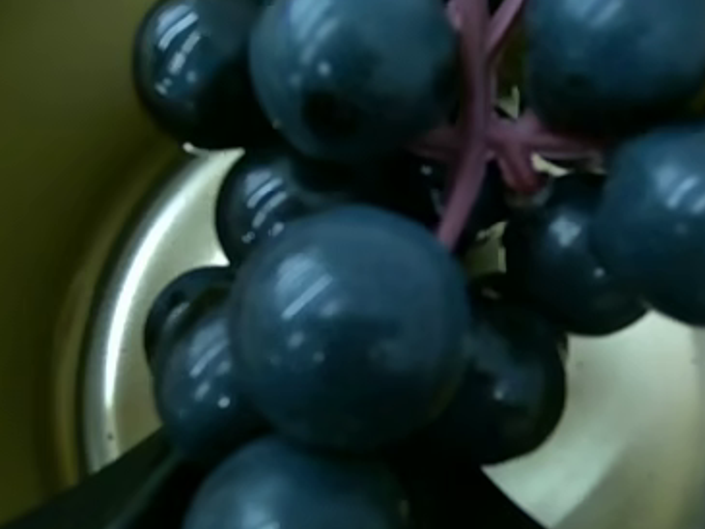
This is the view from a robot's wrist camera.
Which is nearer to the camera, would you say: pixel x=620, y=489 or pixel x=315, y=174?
Pixel x=315, y=174
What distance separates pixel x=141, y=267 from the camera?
Approximately 14.5 cm
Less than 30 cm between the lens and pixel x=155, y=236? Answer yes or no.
Yes
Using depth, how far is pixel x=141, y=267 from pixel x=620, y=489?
Approximately 9.6 cm
